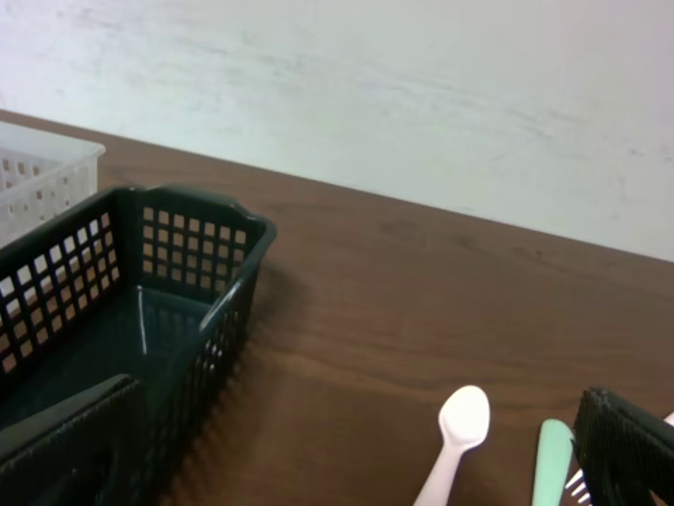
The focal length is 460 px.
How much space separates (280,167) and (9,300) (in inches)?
16.25

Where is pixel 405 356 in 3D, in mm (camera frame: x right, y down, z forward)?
(54, 82, 359)

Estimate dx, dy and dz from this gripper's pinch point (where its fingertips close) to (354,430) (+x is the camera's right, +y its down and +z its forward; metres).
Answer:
(0.007, 0.080, 0.198)

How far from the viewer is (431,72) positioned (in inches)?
21.17

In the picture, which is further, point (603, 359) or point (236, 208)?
point (603, 359)

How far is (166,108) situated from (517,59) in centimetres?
45.1

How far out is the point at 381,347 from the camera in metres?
0.363

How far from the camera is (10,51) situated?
0.620 meters

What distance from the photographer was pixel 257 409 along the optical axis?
0.296m

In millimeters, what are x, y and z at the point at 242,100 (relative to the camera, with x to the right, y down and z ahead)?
(-122, -198, 596)

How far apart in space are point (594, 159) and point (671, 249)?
175 mm

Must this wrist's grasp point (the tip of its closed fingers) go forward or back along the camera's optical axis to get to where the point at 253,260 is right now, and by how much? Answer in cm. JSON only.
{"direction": "forward", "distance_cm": 20.0}

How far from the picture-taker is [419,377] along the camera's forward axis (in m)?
0.342

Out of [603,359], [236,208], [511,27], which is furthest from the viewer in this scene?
[511,27]

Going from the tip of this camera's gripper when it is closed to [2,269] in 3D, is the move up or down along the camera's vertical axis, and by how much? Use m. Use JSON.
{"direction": "up", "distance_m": 0.026}

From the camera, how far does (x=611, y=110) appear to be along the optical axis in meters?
0.521

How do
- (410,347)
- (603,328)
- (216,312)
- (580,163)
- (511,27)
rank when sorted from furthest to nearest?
1. (580,163)
2. (511,27)
3. (603,328)
4. (410,347)
5. (216,312)

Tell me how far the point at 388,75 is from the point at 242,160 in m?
0.230

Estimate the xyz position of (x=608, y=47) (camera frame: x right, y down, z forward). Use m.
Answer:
(0.304, -0.230, 0.490)

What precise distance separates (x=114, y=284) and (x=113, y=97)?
386mm

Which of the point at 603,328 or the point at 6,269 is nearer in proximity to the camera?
the point at 6,269

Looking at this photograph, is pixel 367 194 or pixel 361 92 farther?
pixel 367 194

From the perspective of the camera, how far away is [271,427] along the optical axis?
286 millimetres

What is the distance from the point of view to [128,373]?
30.2 cm

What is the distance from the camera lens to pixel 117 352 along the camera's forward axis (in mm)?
315

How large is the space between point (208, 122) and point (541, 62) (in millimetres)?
424

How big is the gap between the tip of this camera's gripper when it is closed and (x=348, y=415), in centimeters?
22.1
